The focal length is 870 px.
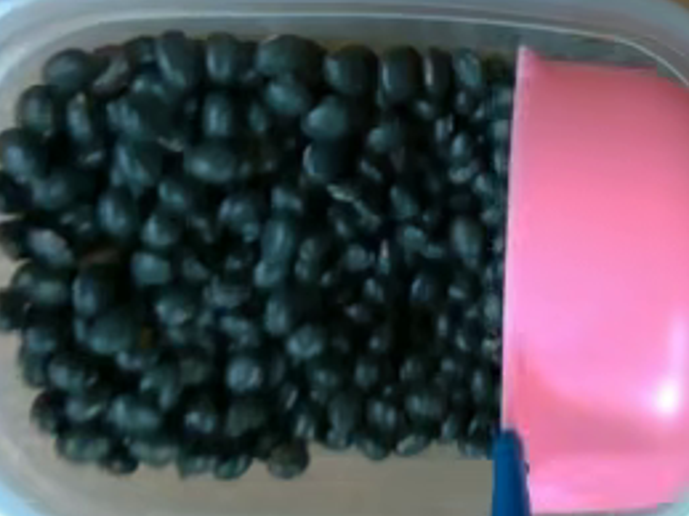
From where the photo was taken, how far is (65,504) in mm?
181

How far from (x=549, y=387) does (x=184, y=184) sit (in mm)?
88

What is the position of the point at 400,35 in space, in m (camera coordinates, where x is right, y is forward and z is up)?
(0.012, 0.170, 0.043)

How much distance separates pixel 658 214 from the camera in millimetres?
119

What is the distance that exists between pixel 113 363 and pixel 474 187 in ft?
0.265

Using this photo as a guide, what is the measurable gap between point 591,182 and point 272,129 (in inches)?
2.92

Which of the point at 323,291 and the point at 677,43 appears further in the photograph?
the point at 323,291

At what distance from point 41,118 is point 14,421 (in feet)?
0.192

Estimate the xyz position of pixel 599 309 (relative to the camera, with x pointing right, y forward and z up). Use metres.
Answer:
(0.036, 0.118, -0.007)

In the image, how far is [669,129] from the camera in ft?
0.411

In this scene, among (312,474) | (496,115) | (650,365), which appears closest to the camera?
(650,365)

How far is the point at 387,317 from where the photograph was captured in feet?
0.607

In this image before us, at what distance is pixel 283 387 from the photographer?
0.628 feet

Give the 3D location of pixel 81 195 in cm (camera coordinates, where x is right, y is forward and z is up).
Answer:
(-4.8, 17.7, 1.2)

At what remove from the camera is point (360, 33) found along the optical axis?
0.555ft

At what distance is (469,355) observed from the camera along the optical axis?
18.9cm

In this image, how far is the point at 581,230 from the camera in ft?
0.391

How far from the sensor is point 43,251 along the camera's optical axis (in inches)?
6.96

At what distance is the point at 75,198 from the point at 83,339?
28 mm

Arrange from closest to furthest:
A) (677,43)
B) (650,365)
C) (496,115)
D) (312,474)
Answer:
(650,365)
(677,43)
(496,115)
(312,474)

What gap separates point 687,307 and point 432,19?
7.4 centimetres

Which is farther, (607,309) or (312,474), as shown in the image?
(312,474)

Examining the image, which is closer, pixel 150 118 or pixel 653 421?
pixel 653 421
